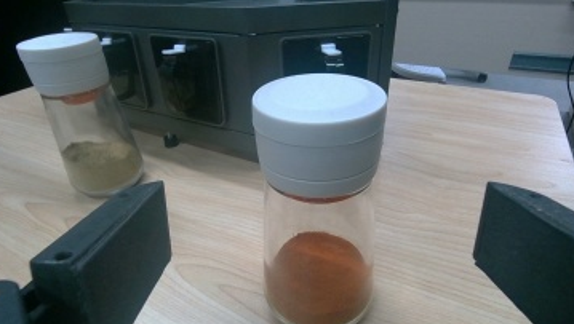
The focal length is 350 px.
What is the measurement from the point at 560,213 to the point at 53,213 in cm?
34.5

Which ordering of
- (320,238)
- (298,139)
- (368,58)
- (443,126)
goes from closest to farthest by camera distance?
(298,139), (320,238), (368,58), (443,126)

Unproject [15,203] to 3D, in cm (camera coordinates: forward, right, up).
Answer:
(31.6, -24.7, -3.8)

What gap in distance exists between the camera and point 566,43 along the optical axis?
3.851ft

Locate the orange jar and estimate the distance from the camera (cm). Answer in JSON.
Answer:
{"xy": [320, 200], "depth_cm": 13.8}

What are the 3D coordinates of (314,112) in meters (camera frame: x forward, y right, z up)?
(0.124, 0.010, 0.018)

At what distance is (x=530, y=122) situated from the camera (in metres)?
0.391

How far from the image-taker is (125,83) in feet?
1.238

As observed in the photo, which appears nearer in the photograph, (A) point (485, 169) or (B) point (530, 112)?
(A) point (485, 169)

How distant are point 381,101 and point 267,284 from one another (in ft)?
0.369

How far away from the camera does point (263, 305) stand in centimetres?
20.3

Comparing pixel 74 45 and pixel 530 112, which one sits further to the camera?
pixel 530 112

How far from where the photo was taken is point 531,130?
0.376 metres

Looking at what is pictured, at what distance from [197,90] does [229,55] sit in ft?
0.173

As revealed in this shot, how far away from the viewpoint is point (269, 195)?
0.153 metres

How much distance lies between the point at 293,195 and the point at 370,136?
3.8 cm

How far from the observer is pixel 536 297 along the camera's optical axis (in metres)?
0.076

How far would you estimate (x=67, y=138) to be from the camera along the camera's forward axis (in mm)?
277
